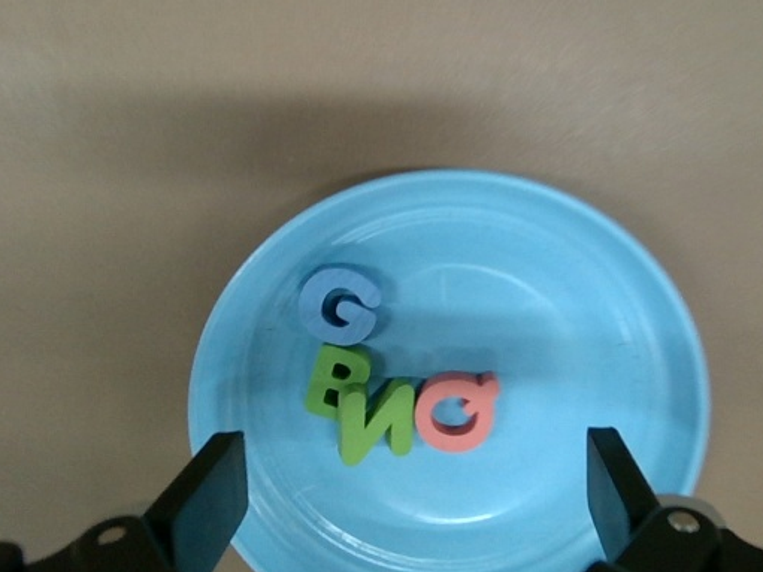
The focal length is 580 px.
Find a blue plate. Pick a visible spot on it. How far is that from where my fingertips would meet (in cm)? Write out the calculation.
Where the fingertips would meet: at (416, 439), depth ≈ 16.4 cm
Blue plate: at (505, 278), depth ≈ 22.9 cm
Ahead = object depth - fingertip depth = 22.9 - 16.4 = 6.5 cm
Right of the fingertips ≈ 3.1 cm
Down from the fingertips ≈ -4.0 cm
Total distance = √(ahead² + right² + down²) = √(6.5² + 3.1² + (-4.0)²) = 8.2 cm
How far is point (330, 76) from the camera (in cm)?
21.7
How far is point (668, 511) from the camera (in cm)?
10.7
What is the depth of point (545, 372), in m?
0.237
